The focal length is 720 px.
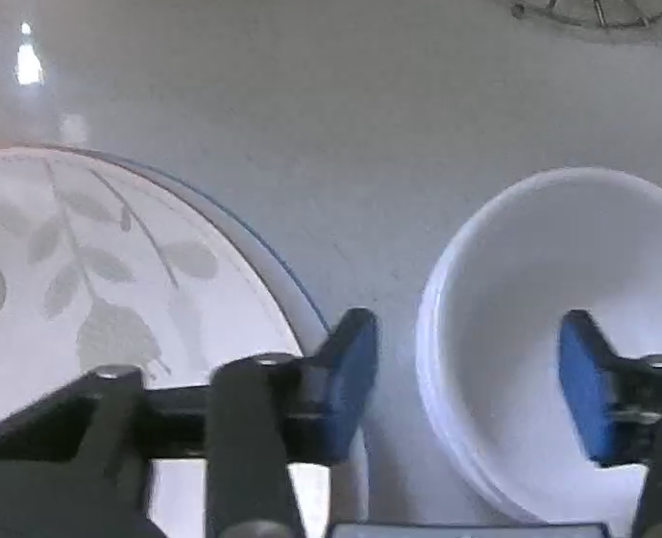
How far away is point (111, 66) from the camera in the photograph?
27.3 centimetres

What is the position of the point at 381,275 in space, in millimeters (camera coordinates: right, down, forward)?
(18, 2, 261)

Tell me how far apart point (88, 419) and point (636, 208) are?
167 mm

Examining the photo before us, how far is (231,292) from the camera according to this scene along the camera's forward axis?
0.219m

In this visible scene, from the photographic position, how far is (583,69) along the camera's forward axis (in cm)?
30.0

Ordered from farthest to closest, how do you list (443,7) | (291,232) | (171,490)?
(443,7) → (291,232) → (171,490)

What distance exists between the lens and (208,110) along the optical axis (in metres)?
0.273

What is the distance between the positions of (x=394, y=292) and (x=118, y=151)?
0.117m

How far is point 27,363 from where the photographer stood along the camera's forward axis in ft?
0.762

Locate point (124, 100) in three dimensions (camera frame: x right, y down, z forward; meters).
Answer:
(-0.083, -0.063, 0.270)

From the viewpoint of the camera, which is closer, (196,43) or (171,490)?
(171,490)

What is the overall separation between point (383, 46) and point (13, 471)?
253mm

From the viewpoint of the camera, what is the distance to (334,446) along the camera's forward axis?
0.347 ft

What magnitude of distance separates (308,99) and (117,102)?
7.7cm

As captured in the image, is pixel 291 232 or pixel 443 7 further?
pixel 443 7

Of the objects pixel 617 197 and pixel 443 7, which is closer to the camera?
pixel 617 197

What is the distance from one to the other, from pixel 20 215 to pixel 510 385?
0.558 feet

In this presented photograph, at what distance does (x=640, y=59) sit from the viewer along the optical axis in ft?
1.003

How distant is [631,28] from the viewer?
12.22 inches

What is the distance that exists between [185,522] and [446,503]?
8.8cm

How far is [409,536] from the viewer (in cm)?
6.5

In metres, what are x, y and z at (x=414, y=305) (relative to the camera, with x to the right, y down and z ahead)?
(0.030, 0.013, 0.258)

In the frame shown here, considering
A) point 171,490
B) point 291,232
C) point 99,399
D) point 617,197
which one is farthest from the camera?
point 291,232
